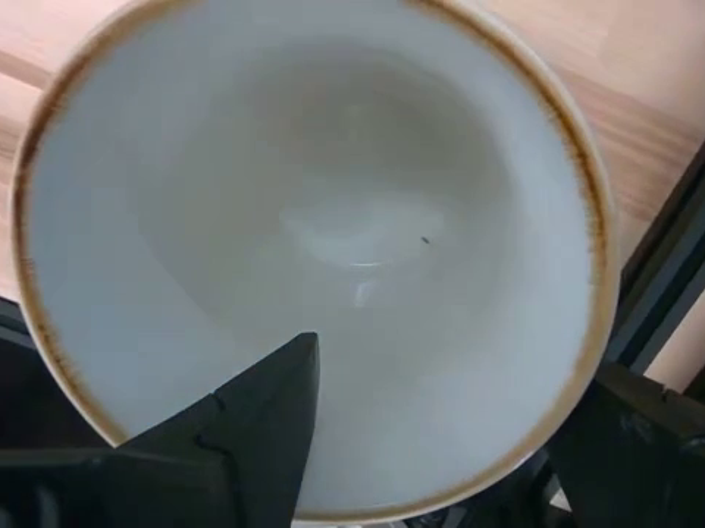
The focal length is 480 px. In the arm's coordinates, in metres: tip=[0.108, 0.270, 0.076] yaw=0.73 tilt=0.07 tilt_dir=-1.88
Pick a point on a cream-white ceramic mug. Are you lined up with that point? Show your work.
Cream-white ceramic mug: pixel (381, 219)
Going straight down, the gripper lands at: (415, 227)
Gap right in the picture ≈ -0.012 m
Gap up in the picture ≈ 0.012 m
Picture right, in the arm's axes = (cos(yaw), sin(yaw)) = (cos(0.73), sin(0.73)) = (0.745, 0.667)
Picture up, in the arm's axes = (-sin(yaw), cos(yaw)) = (-0.667, 0.745)
Move = gap right × picture right + gap up × picture up = -0.012 × (0.745, 0.667) + 0.012 × (-0.667, 0.745) = (-0.017, 0.001) m
Target = tip + move = (0.108, 0.270) + (-0.017, 0.001) = (0.091, 0.271) m
Length of the move = √((-0.017)² + 0.001²) = 0.017 m
Lined up (within 0.02 m)? 0.017 < 0.02, so yes
